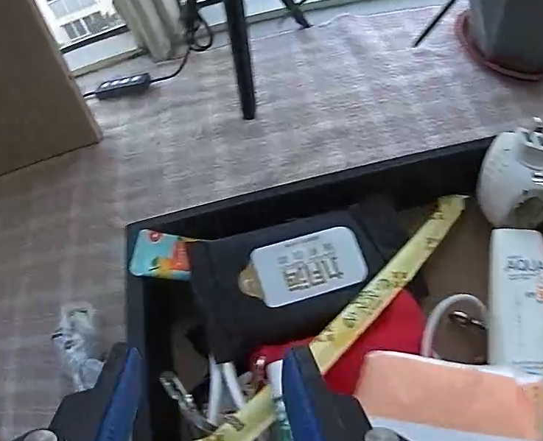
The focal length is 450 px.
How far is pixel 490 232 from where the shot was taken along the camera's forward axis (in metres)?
0.30

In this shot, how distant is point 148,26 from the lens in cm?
45.0

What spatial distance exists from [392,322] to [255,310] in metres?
0.08

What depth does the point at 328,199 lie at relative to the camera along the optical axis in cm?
30.6

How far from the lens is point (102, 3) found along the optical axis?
470mm

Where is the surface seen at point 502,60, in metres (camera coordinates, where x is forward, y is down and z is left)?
(0.382, -0.154, -0.229)

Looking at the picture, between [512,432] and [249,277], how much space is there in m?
0.18

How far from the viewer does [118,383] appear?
0.300ft

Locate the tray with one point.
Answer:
(148, 411)

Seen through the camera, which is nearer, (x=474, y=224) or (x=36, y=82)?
(x=474, y=224)

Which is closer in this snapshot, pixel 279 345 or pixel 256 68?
pixel 279 345

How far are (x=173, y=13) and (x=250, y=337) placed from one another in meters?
0.37

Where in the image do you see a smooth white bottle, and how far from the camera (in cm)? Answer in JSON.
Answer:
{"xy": [522, 300], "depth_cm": 23.0}

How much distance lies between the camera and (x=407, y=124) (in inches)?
14.76

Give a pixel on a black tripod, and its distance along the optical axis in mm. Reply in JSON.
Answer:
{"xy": [235, 5], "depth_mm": 355}

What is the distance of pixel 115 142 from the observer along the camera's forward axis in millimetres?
426

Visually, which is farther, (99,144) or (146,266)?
(99,144)

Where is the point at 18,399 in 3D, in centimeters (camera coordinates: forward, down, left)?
(29.5, 14.1, 19.5)

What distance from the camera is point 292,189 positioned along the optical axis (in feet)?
0.99

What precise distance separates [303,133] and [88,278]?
0.721 feet
